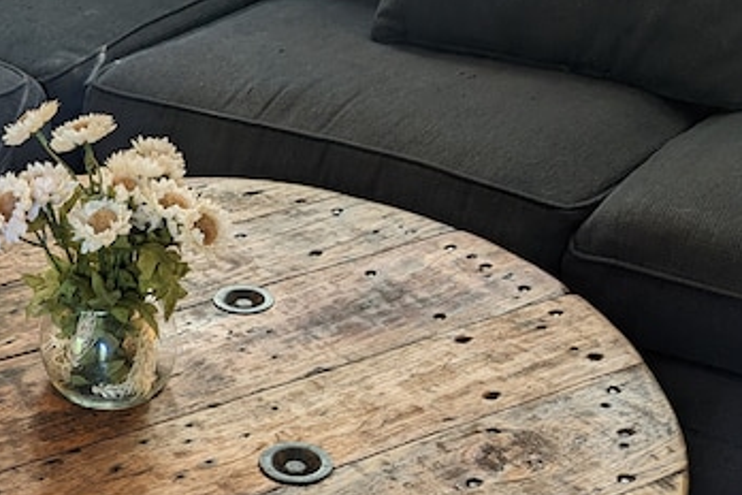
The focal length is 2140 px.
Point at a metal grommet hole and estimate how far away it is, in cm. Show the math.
Pixel: (295, 464)
Edge pixels: (261, 461), (331, 466)
Size in pixels = √((331 − 261)² + (466 − 461)²) = 70 px
Physical size ≈ 5.6 cm
Depth = focal length × physical size ÷ size in pixels = 2140 × 5.6 ÷ 70 = 171.2 cm
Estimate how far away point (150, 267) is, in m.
1.69
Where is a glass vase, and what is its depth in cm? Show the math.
Pixel: (107, 359)
Edge pixels: (43, 353), (171, 365)
Size in pixels = √((171 − 43)² + (365 − 353)²) = 129 px
Physical size ≈ 10.6 cm
Depth = focal length × physical size ÷ size in pixels = 2140 × 10.6 ÷ 129 = 175.8 cm
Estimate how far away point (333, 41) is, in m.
2.64
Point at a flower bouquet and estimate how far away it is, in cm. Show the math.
Pixel: (97, 250)
Edge pixels: (54, 101), (133, 404)
Size in pixels = √((133 − 54)² + (404 − 101)²) = 313 px
Physical size ≈ 25.0 cm
Depth = focal length × physical size ÷ size in pixels = 2140 × 25.0 ÷ 313 = 170.9 cm
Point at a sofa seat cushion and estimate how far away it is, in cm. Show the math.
Pixel: (391, 120)
Edge pixels: (101, 73), (638, 163)
Size in pixels = √((638 − 101)² + (163 − 73)²) = 544 px
Physical size ≈ 62.3 cm
Depth = focal length × physical size ÷ size in pixels = 2140 × 62.3 ÷ 544 = 245.1 cm
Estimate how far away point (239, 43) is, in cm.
264.0
